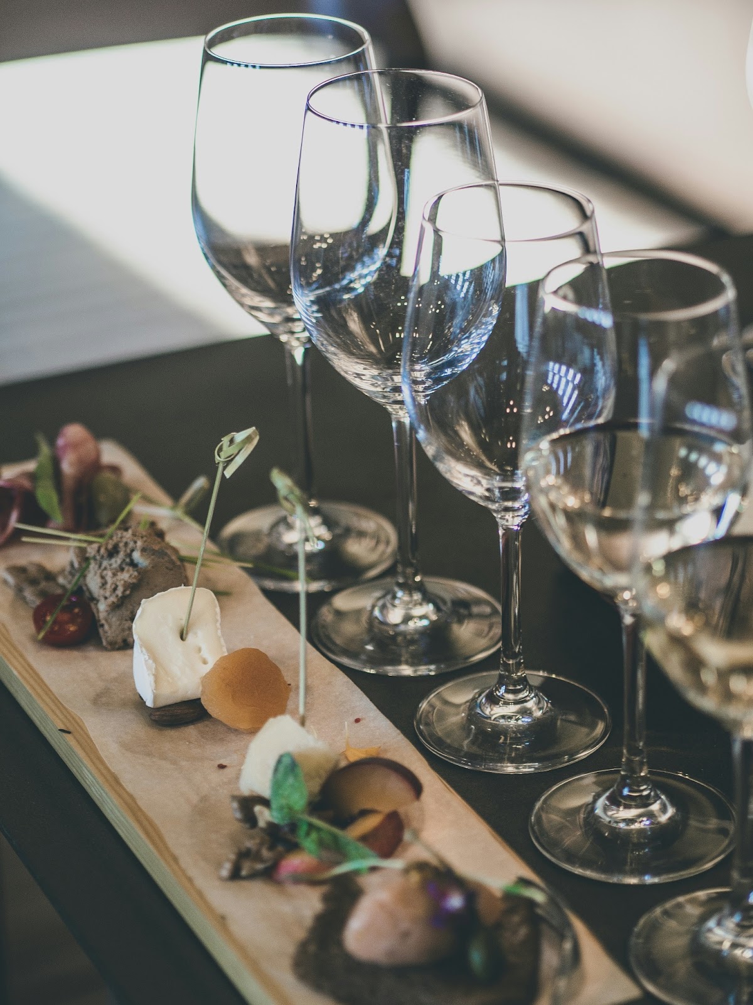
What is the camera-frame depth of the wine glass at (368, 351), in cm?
91.5
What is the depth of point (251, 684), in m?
0.870
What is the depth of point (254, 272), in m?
0.982
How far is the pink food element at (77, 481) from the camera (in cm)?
100.6
